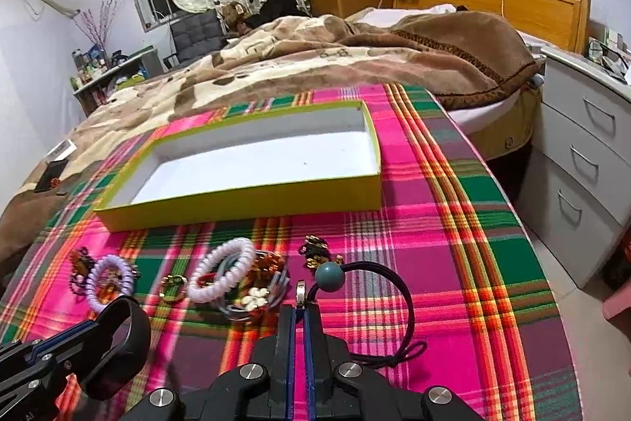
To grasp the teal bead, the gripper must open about 1.3 cm.
